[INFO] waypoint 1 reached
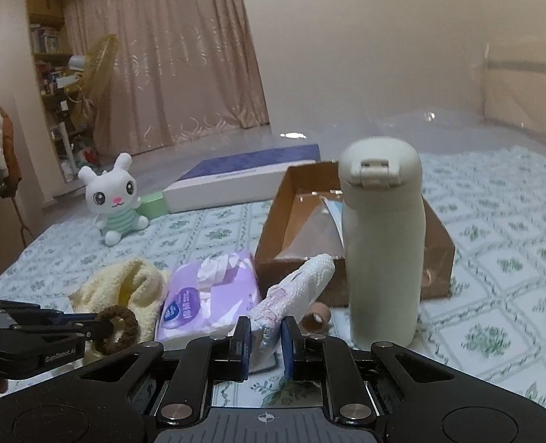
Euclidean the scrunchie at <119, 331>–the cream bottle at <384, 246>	244 mm
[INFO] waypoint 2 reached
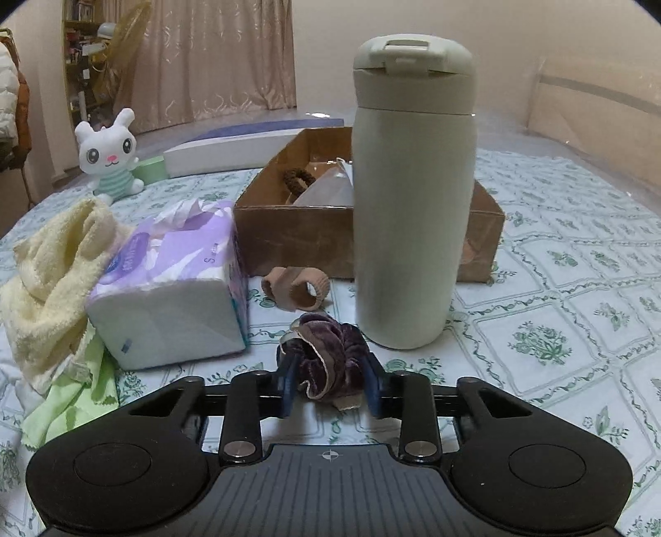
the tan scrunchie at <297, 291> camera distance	222 mm
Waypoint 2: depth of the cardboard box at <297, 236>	232 mm
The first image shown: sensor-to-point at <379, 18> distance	1194 mm
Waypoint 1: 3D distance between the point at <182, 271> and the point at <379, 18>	1515 mm
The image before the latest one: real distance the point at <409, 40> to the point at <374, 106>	430 mm
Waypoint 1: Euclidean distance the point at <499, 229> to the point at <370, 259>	318 mm
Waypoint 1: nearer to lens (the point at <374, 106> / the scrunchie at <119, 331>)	The scrunchie at <119, 331>
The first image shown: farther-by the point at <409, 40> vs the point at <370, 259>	1013 mm
